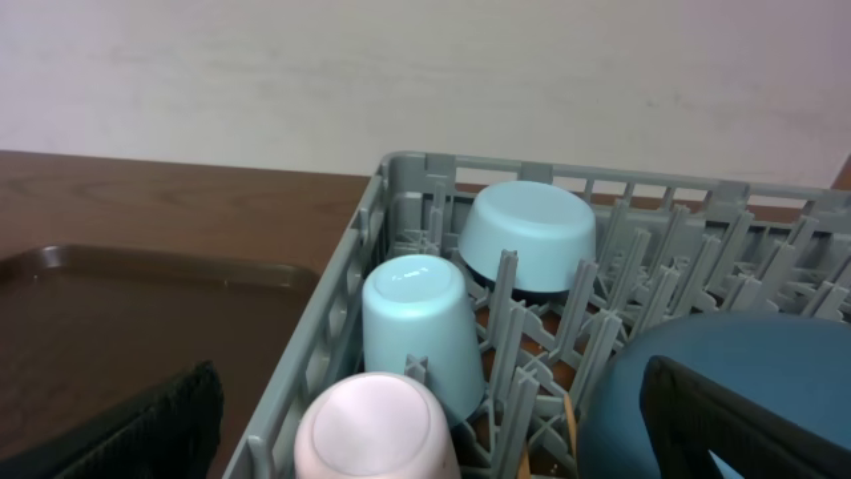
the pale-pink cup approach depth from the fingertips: 4.3 cm
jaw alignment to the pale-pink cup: 1.8 cm left and 5.9 cm down
